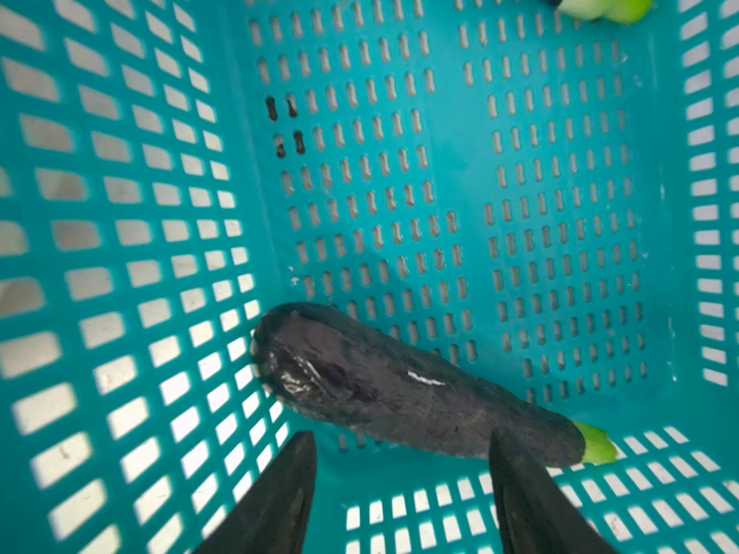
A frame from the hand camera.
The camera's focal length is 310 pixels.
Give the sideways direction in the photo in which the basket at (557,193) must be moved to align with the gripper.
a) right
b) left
b)
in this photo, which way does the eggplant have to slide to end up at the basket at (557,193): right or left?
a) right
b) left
a)
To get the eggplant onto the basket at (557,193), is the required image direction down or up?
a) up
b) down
a)
